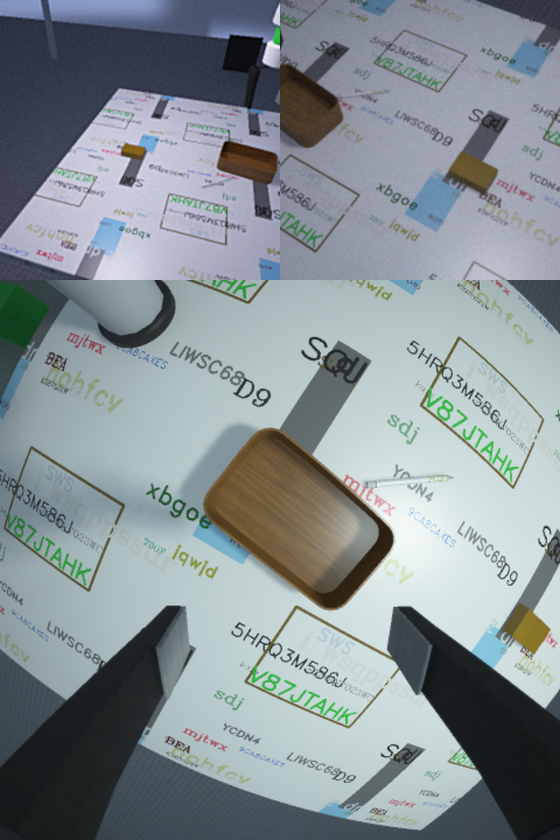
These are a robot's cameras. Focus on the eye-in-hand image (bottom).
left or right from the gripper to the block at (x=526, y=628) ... right
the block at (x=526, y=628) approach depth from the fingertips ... 17.5 cm
